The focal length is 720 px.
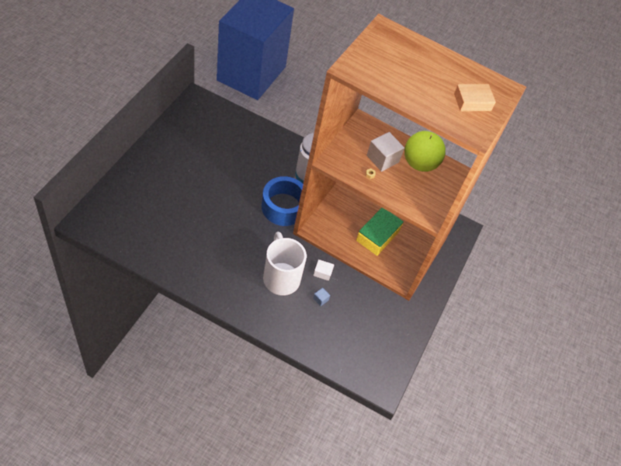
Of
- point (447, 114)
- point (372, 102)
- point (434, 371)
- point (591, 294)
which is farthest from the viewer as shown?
point (372, 102)

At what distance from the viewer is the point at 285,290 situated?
1450 mm

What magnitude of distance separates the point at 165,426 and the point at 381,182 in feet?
3.61

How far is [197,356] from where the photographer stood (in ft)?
7.18

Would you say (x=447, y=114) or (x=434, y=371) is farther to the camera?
(x=434, y=371)

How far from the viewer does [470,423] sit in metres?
2.19

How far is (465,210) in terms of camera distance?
2.65 metres

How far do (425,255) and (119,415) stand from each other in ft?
3.44

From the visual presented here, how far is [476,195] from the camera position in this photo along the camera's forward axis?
269.8cm

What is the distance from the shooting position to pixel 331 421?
6.993ft

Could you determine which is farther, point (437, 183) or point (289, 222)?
point (289, 222)

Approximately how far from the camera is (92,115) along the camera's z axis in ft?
8.73

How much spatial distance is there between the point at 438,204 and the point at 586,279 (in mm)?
1431

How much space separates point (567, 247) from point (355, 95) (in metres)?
1.54

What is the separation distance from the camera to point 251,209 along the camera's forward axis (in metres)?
1.57

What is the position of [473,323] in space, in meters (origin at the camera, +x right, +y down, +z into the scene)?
(0.539, 0.300, 2.385)

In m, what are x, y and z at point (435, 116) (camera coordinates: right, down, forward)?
(0.199, -0.184, 1.142)
